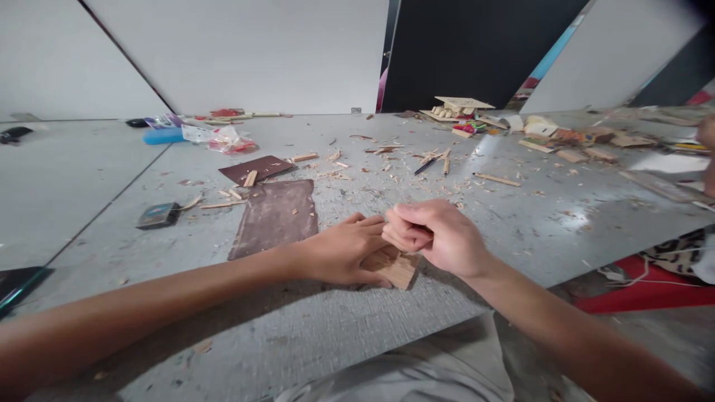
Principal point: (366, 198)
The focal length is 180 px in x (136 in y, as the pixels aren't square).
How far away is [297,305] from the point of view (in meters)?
0.223

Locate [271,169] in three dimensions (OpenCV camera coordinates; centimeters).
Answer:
(-23.7, -9.7, 44.9)

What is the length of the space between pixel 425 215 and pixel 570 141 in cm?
100.3

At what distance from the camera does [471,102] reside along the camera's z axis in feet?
2.827

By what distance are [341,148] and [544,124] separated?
87.1 cm

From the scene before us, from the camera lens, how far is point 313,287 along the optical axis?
240 millimetres

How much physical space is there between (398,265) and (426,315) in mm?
79

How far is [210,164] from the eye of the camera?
0.461 m

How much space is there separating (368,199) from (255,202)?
8.90 inches

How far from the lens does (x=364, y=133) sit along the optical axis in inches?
26.87

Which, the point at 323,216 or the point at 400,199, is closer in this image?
the point at 323,216

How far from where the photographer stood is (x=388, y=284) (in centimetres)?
24.0

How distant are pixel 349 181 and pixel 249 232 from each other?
0.242 metres

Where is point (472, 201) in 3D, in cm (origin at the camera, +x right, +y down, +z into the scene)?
(23.7, 0.9, 40.5)

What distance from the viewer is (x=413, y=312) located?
0.737 ft

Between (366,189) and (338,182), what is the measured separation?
0.073 metres

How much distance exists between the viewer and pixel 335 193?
1.299ft

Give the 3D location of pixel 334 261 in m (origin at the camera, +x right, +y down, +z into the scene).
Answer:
(-0.036, 0.096, 0.206)

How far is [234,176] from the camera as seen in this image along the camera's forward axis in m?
0.424

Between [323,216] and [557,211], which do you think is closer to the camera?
[323,216]
